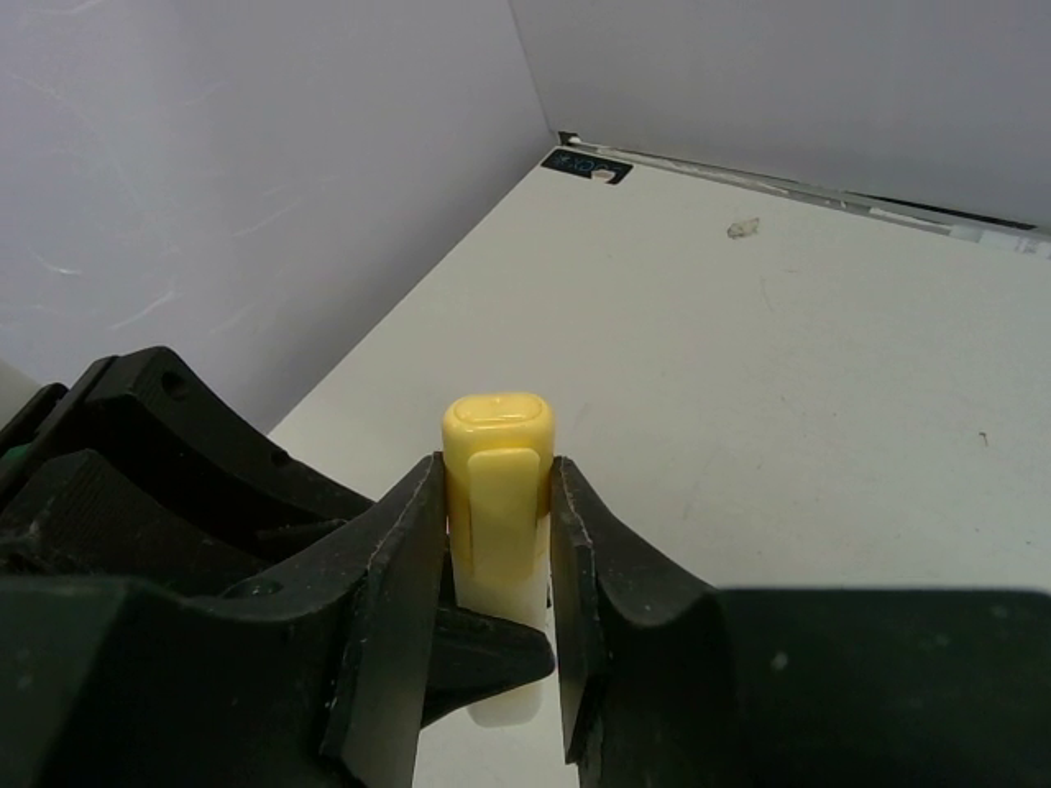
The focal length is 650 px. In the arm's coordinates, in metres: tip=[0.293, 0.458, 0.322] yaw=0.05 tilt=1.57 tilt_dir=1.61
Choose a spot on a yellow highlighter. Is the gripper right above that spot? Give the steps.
Yellow highlighter: at (498, 435)
Spot straight below the gripper: (498, 475)
Offset right in the image ≈ 0.008 m
Offset up in the image ≈ -0.005 m (measured parallel to the ground, though from here the point appears above the landing spot)
Image right, in the arm's axes = (cos(yaw), sin(yaw)) = (cos(0.05), sin(0.05)) = (0.999, 0.050)
Image up, in the arm's axes = (-sin(yaw), cos(yaw)) = (-0.050, 0.999)
Move = offset right · image right + offset up · image up = 0.008 · (0.999, 0.050) + (-0.005) · (-0.050, 0.999) = (0.008, -0.005) m
Goal = tip + move = (0.293, 0.458) + (0.008, -0.005) = (0.301, 0.453) m
Length of the move = √(0.008² + (-0.005)²) = 0.009 m
Lined up (within 0.02 m)? 0.009 < 0.02, so yes
